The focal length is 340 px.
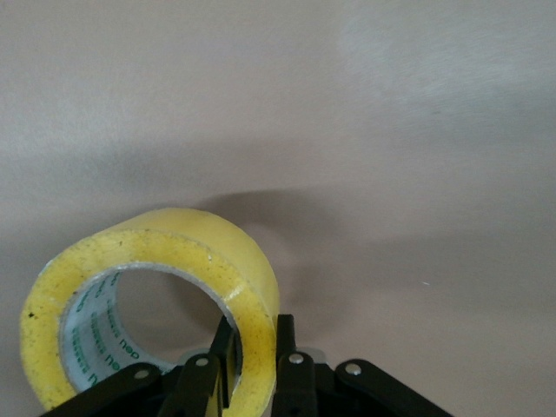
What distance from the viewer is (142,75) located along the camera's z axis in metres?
0.202

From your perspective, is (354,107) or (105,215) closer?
(354,107)

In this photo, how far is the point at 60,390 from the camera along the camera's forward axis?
14.0cm

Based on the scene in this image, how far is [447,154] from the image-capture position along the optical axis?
0.201 meters

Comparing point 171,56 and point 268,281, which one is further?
point 171,56

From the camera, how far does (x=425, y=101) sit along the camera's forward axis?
195mm

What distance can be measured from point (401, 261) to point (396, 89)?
4.17 inches

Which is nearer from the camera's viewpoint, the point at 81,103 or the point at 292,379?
the point at 292,379

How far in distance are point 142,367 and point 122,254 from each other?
0.136 ft

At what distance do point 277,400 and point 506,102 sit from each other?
20.2cm

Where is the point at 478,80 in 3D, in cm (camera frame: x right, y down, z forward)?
(11.4, -7.4, 19.1)

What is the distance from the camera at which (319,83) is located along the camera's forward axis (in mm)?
198

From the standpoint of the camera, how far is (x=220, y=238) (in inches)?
5.59

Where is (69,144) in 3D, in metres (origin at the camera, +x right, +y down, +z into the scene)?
(-0.134, -0.042, 0.212)

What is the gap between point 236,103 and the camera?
20.3cm

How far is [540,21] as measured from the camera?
0.599ft

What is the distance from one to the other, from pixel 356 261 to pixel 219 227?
0.104 meters
